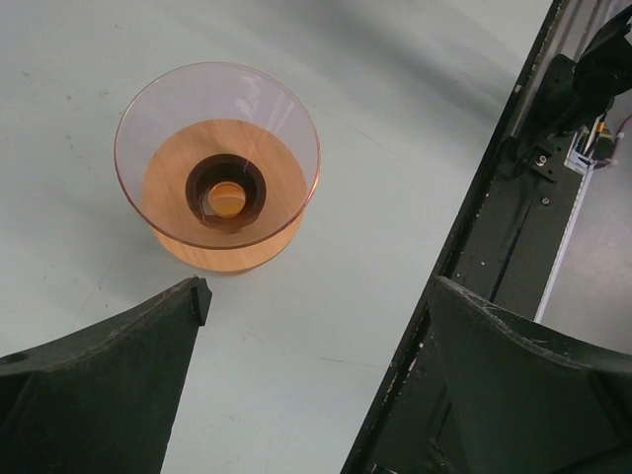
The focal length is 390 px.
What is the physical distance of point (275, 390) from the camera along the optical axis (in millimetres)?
398

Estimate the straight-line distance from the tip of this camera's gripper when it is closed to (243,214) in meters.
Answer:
0.162

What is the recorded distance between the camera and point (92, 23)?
17.53 inches

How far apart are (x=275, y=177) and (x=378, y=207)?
0.196 metres

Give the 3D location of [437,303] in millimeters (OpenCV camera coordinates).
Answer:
(43, 23, 138)

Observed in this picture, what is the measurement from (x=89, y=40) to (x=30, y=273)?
10.63 inches

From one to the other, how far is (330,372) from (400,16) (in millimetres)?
482

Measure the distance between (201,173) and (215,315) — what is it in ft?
0.560

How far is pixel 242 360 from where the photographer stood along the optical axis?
397mm

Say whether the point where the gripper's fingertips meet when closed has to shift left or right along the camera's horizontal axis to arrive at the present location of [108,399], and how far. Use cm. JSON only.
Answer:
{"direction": "left", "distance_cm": 4.5}

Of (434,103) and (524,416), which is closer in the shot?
(524,416)

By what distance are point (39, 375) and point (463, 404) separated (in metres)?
0.107

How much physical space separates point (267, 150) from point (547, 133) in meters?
0.421

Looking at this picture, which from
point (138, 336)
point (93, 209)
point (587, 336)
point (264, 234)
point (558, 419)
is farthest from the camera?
point (587, 336)

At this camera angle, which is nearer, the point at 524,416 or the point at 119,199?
the point at 524,416

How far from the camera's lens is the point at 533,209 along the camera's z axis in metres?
0.504

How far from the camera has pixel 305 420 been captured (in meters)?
0.397

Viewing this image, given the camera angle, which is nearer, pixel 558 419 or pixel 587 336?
pixel 558 419

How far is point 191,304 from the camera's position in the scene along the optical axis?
138 mm

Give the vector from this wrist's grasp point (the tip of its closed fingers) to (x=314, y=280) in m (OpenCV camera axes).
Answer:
(-0.004, 0.028, 0.281)

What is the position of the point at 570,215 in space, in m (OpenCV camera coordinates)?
(0.337, -0.033, 0.514)

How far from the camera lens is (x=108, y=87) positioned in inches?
17.01

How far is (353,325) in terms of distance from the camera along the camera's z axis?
0.428 meters

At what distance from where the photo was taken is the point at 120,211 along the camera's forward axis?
40.6 centimetres

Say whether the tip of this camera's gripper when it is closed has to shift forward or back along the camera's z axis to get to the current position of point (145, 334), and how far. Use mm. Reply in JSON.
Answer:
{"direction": "back", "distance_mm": 47}

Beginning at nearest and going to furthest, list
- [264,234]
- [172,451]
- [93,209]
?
[264,234]
[172,451]
[93,209]

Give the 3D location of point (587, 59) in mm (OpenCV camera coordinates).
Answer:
(305, -206, 436)
